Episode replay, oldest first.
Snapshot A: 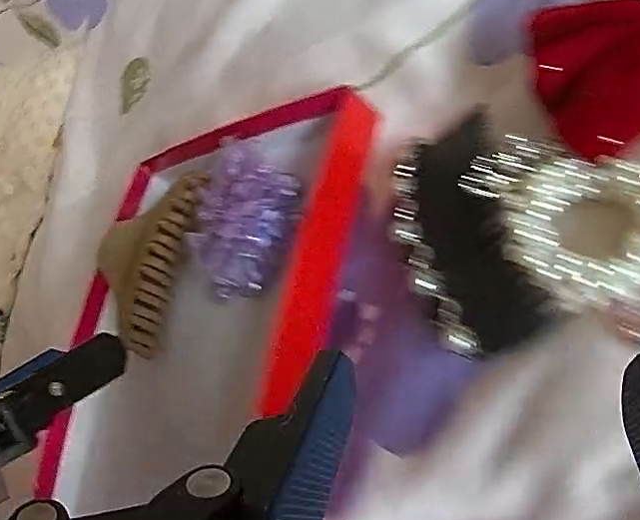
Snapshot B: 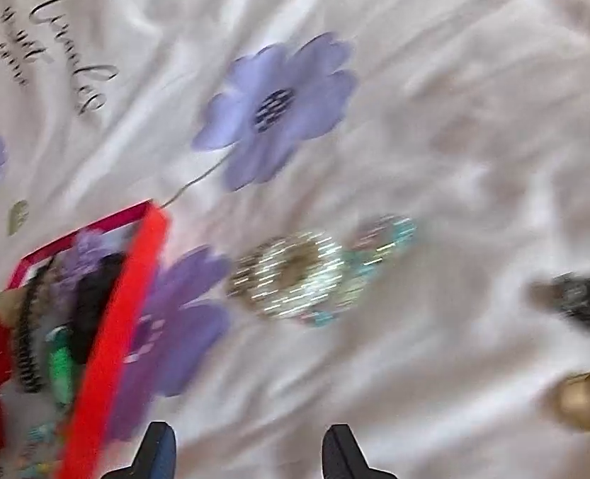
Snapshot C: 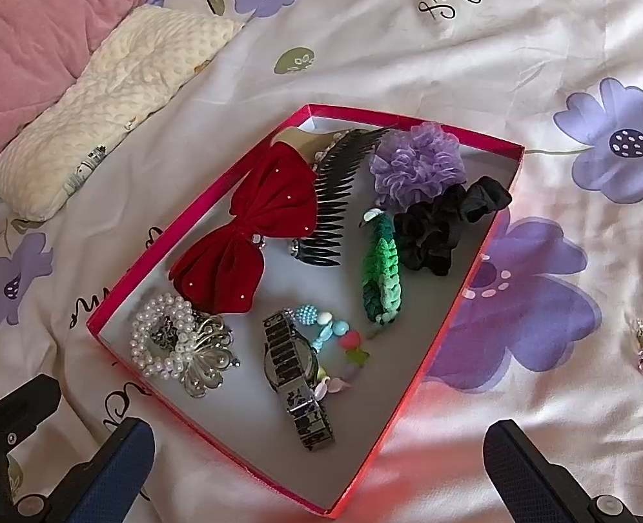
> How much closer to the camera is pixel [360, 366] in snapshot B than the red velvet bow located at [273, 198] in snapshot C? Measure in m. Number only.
0.074
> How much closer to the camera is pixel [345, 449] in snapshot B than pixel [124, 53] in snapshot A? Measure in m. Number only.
0.464
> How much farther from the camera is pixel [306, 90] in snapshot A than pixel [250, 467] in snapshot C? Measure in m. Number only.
0.182
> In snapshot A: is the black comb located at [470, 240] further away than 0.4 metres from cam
No.
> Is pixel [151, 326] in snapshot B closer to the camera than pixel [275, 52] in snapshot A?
Yes.
